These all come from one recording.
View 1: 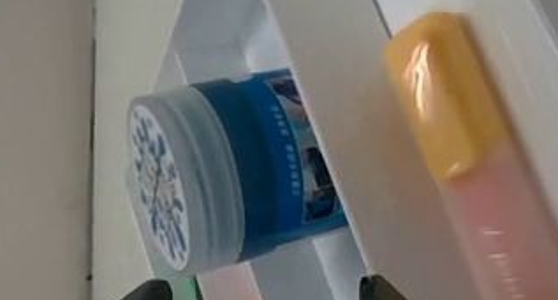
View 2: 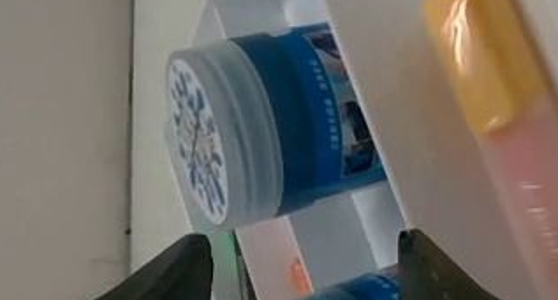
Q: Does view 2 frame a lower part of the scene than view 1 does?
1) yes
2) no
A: 1
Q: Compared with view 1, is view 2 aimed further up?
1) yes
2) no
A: 2
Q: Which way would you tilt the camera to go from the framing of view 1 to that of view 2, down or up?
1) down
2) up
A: 1
